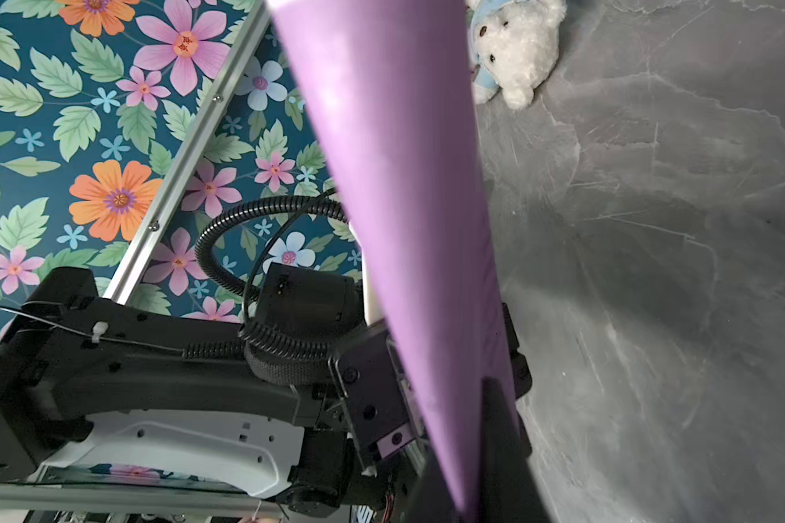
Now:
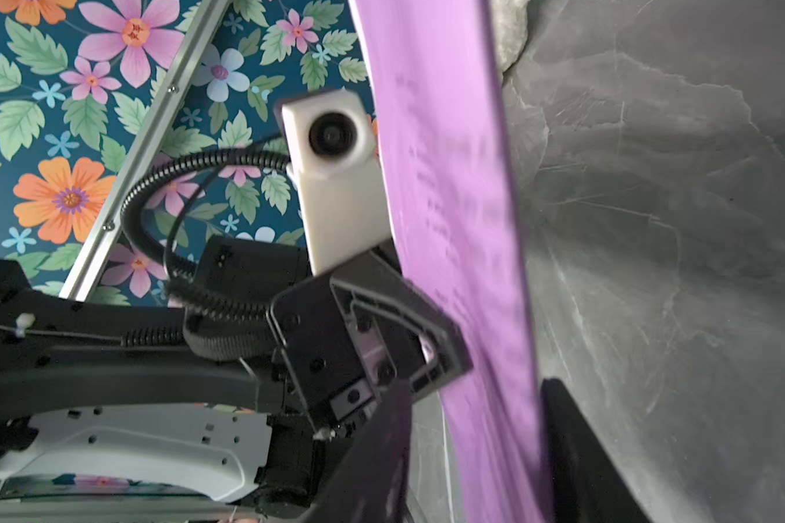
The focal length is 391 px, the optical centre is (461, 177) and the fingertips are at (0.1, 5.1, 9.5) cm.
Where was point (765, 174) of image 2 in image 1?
out of view
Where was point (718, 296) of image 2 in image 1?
[756, 316]
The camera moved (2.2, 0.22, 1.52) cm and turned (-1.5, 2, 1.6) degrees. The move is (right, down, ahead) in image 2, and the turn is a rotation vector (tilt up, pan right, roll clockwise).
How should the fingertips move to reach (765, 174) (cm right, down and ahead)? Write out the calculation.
In image 1: out of view, so can't triangulate
Estimated depth: about 25.1 cm
Right of the camera = (x - centre x) * depth / focal length = (765 - 461) * 25.1 / 391 = 19.5 cm
Down from the camera = (y - centre y) * depth / focal length = (174 - 177) * 25.1 / 391 = -0.2 cm
Offset = (right, down, depth) - fingertips = (19.5, -0.2, 25.1) - (0.1, 5.1, 9.5) = (19.4, -5.3, 15.6) cm
Between the fingers? no
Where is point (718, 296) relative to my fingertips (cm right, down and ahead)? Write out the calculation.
In image 1: (756, 316)
Lens distortion: small
Corrected for the turn = (756, 316) rotated by (1.5, -2, -1.6) degrees = (736, 293)
Shift in x = 736 - 718 = 18 px
Pixels from centre = 736 - 461 = 275 px
Depth = (focal length * move right - pixels from centre * move ahead) / shift = (391 * 2.2 - 275 * 1.52) / 18 = (860.2 - 418) / 18 = 442.2 / 18 = 24.6 cm
Right of the camera: about 16.1 cm
Down from the camera: about 7.1 cm
Offset = (right, down, depth) - fingertips = (16.1, 7.1, 24.6) - (0.1, 5.1, 9.5) = (16.0, 2.0, 15.1) cm
Between the fingers? no
